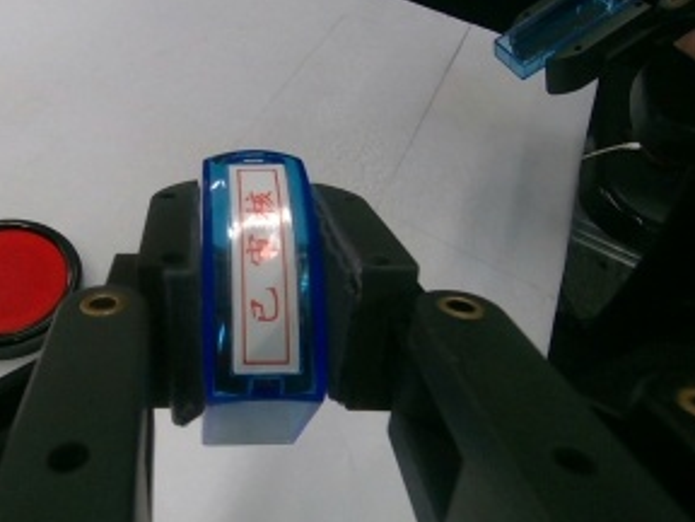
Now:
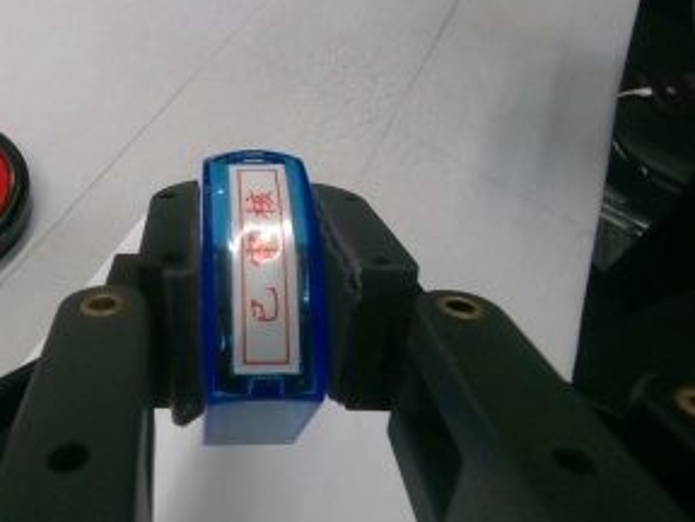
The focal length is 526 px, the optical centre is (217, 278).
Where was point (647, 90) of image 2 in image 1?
[636, 144]
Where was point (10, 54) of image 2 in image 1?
[63, 164]
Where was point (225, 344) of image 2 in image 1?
moved
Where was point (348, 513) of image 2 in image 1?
out of view
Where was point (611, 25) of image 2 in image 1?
[572, 109]
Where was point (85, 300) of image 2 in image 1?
on the gripper
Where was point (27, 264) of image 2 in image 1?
hidden
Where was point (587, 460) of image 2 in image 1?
on the gripper
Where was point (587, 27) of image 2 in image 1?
[550, 112]
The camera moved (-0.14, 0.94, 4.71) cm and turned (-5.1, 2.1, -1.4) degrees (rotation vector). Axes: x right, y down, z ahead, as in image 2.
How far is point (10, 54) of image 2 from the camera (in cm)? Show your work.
Same point in image 1: (63, 164)
Lens distortion: small
Corrected for the turn = (63, 164) rotated by (5.1, -2.1, 1.4) degrees = (41, 108)
Shift in y = 108 - 54 = 54 px
Pixels from centre = 108 - 278 = -170 px
Depth = (focal length * move down - pixels from centre * move ahead) / shift = (526 * 0.94 - (-170) * 4.71) / 54 = (494.44 - (-800.7)) / 54 = 1295.14 / 54 = 24.0 cm
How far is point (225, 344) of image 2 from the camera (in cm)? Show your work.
Same point in image 1: it moved, so can't triangulate
Depth by eye ≈ 9.4 cm
